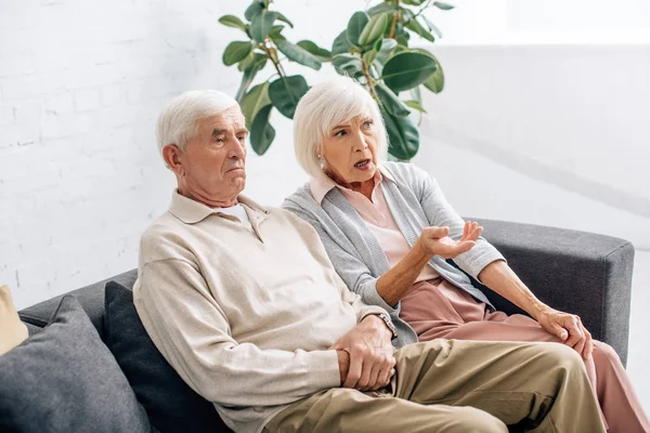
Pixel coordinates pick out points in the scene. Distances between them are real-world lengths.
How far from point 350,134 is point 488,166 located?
2506 millimetres

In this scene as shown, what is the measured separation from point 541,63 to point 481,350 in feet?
9.09

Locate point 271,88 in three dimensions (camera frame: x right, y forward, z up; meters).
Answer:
(-0.21, 3.31, 0.49)

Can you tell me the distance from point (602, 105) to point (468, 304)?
2323 millimetres

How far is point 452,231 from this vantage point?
245 cm

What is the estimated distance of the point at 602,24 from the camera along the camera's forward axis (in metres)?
4.59

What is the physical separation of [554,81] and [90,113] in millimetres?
2454

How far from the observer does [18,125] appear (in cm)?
283

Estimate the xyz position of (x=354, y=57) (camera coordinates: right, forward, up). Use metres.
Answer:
(0.11, 3.12, 0.58)

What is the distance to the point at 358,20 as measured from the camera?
3221 millimetres

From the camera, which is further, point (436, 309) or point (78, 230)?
point (78, 230)

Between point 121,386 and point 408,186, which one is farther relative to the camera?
point 408,186

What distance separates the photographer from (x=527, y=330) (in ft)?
7.27

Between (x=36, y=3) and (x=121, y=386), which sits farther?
(x=36, y=3)

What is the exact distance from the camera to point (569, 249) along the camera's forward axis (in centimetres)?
248

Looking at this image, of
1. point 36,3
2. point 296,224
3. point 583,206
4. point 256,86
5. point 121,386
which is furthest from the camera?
point 583,206

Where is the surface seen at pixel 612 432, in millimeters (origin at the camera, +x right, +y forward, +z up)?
(685, 2047, -515)

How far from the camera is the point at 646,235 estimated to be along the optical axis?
440cm

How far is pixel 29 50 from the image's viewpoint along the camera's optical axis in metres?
2.85

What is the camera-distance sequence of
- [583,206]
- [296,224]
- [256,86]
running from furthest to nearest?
1. [583,206]
2. [256,86]
3. [296,224]

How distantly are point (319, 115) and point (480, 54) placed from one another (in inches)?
96.0

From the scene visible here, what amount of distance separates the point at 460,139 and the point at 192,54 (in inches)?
73.7

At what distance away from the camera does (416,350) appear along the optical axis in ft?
6.71
